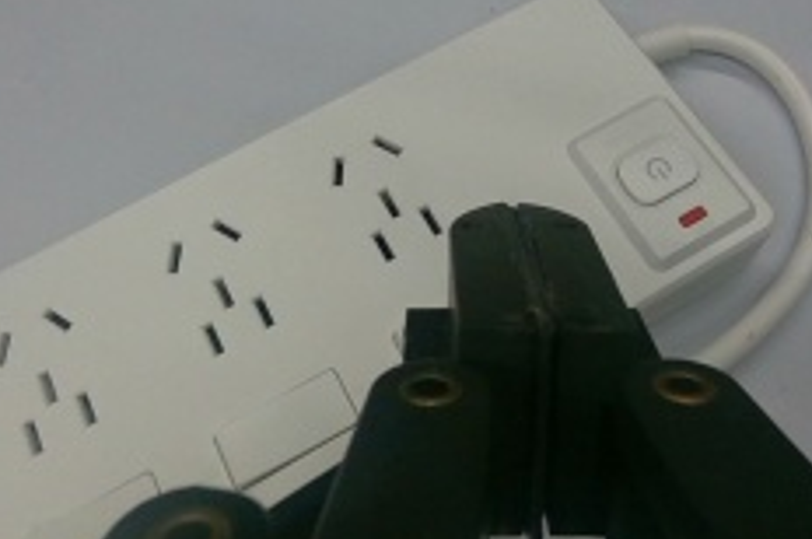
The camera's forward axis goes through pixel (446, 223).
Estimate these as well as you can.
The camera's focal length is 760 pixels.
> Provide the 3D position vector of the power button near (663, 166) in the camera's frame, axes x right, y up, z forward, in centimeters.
5.1, 1.3, 17.8
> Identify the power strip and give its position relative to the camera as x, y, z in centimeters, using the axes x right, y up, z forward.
-6.4, -3.1, 17.1
